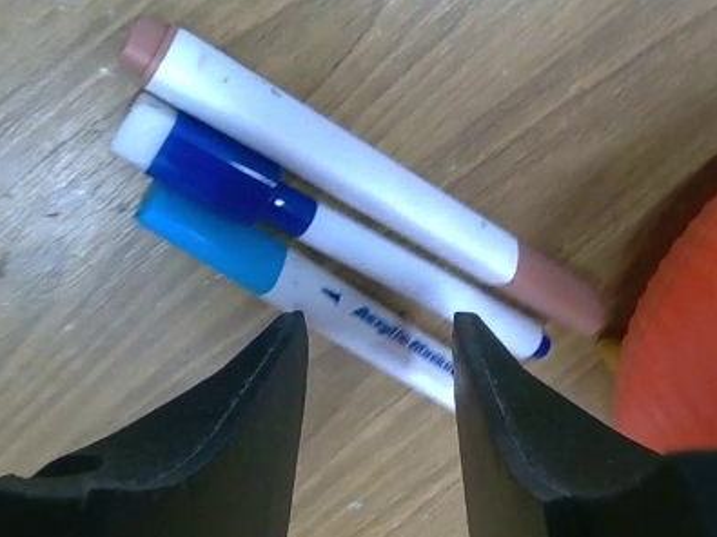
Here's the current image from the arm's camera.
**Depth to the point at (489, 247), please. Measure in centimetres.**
15.8

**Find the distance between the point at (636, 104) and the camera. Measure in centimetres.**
15.6

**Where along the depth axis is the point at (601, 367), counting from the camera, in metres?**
0.193

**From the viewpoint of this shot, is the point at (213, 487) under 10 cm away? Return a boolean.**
true

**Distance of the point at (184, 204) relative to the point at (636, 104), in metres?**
0.101

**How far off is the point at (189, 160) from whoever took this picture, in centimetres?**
13.5

